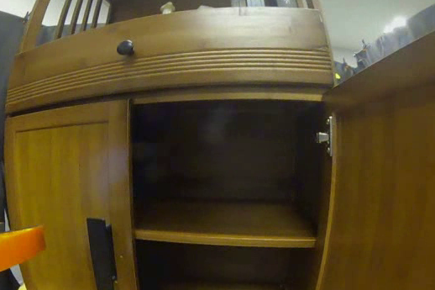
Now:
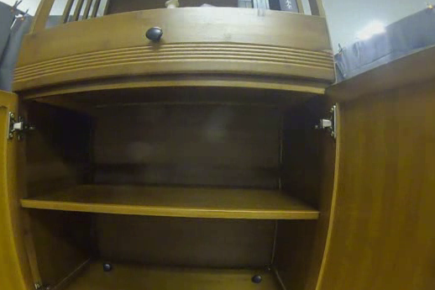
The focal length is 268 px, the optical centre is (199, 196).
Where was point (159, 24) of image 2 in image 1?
[137, 36]
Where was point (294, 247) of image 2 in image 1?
[301, 264]
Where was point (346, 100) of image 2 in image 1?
[345, 107]
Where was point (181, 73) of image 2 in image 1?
[162, 88]
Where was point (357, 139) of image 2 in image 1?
[355, 150]
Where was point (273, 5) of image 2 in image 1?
[269, 1]
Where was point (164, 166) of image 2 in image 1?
[172, 178]
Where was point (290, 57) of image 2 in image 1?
[279, 60]
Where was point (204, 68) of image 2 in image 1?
[183, 81]
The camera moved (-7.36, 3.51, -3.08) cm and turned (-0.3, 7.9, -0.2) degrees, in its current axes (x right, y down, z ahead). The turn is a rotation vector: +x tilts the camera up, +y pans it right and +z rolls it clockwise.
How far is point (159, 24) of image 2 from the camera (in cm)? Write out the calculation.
Same point in image 1: (137, 36)
Lens distortion: too large to triangulate
Estimated depth ≈ 34.3 cm
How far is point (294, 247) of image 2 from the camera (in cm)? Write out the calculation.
Same point in image 1: (301, 264)
Lens distortion: too large to triangulate
Estimated depth ≈ 54.5 cm
